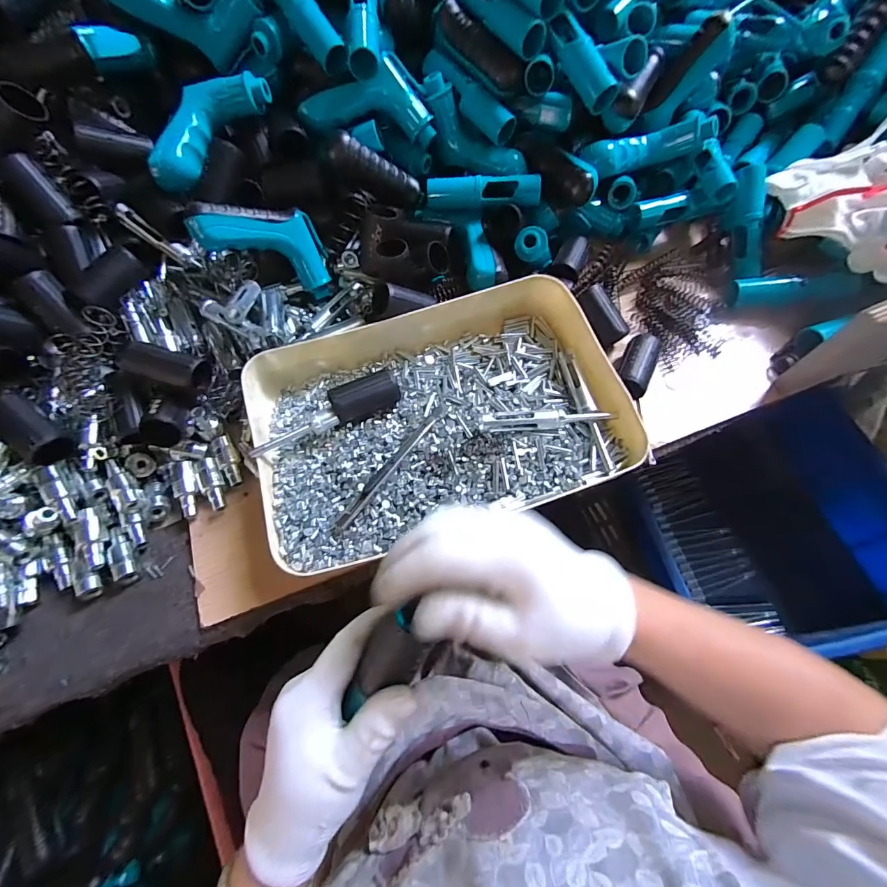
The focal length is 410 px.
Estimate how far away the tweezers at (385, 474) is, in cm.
35.3
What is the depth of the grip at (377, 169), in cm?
43.6
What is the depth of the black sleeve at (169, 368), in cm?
35.4
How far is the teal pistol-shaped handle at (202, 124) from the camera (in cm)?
40.5
